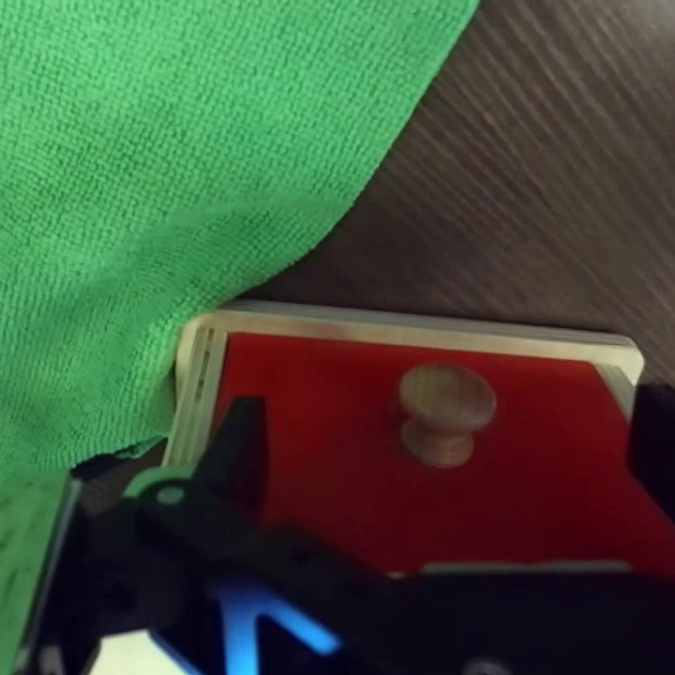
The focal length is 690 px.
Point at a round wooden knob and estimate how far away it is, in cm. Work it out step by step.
Pixel: (447, 397)
Edges: (447, 364), (447, 467)
Size in the image = 467 - 364 = 103 px
Physical size ≈ 2.7 cm
Depth = focal length * physical size / size in the image = 690 * 2.7 / 103 = 18.1 cm
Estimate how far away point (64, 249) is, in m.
0.204
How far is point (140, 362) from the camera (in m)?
0.224
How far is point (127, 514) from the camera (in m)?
0.115
